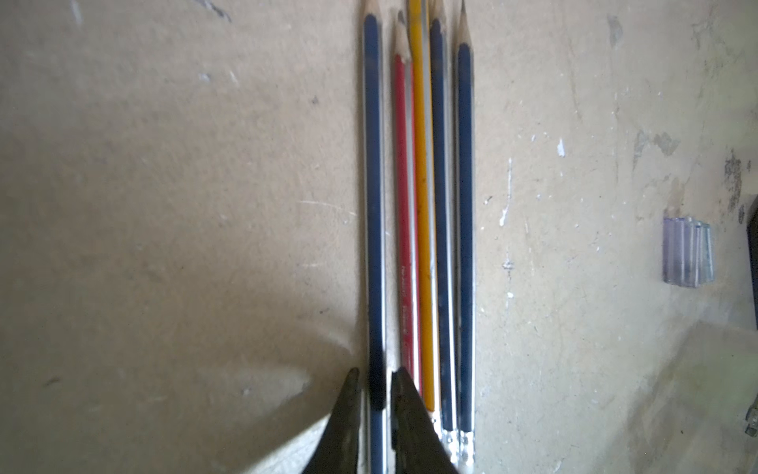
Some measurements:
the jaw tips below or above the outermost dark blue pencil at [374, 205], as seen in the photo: Below.
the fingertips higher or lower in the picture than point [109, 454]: Higher.
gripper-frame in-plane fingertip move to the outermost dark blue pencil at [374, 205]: 1 mm left, 53 mm up.
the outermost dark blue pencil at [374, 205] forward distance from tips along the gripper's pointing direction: 28 mm.
